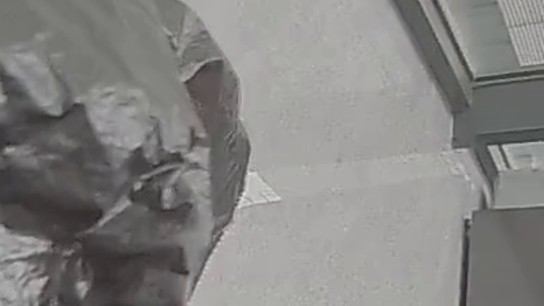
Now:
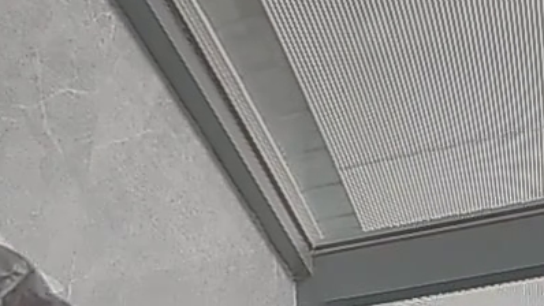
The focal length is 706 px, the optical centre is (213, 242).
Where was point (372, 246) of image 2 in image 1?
[536, 80]
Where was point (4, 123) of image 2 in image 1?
out of view
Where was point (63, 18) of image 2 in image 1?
out of view
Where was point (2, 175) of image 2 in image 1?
out of view
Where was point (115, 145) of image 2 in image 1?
out of view
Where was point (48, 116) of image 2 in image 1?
out of view
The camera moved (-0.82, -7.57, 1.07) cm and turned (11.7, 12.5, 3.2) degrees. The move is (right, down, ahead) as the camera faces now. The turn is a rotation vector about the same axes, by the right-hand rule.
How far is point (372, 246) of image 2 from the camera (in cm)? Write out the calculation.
Same point in image 1: (536, 80)
Lens distortion: too large to triangulate
Estimated depth ≈ 158.6 cm
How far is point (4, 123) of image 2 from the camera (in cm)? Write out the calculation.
Same point in image 1: out of view, so can't triangulate
Estimated depth ≈ 69.9 cm
